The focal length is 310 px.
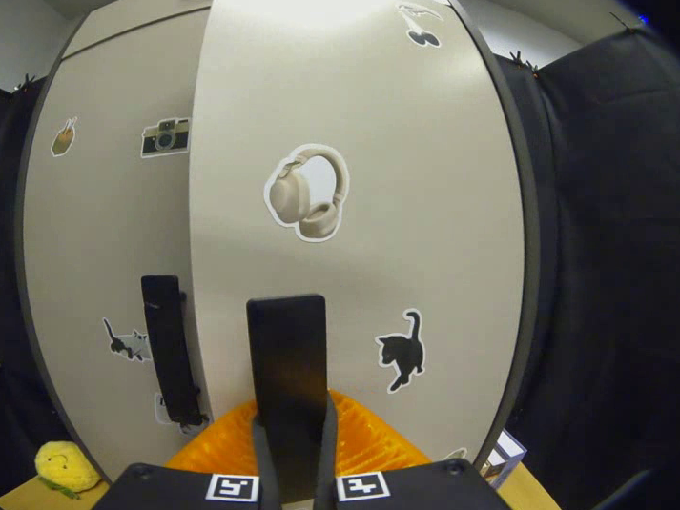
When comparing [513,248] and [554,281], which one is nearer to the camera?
[513,248]

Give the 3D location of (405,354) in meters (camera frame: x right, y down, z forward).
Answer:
(0.042, 0.068, 0.175)

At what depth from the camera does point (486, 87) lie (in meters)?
0.194

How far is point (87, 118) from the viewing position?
174 millimetres

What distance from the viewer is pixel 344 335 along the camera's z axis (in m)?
0.160

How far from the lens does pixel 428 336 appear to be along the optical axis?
181mm

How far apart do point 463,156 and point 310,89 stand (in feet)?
0.359

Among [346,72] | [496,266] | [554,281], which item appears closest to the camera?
[346,72]

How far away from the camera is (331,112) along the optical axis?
0.507 ft

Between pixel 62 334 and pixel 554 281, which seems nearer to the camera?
pixel 62 334

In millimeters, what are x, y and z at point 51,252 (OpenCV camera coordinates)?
(-244, -3, 174)

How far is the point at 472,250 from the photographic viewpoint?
0.625 feet

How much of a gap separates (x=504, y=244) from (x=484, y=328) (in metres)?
0.069

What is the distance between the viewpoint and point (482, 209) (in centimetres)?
19.2

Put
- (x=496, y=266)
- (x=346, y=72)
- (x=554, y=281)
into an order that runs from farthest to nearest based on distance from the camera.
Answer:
1. (x=554, y=281)
2. (x=496, y=266)
3. (x=346, y=72)

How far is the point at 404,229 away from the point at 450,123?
94mm

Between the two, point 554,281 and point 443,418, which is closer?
point 443,418

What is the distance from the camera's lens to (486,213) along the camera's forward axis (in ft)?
0.634

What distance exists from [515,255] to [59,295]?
14.62 inches

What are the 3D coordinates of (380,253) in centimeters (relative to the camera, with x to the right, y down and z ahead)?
(2.2, -0.1, 16.6)

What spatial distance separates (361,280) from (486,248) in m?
0.098

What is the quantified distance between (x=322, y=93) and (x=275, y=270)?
0.116m

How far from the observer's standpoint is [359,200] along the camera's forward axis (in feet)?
0.529
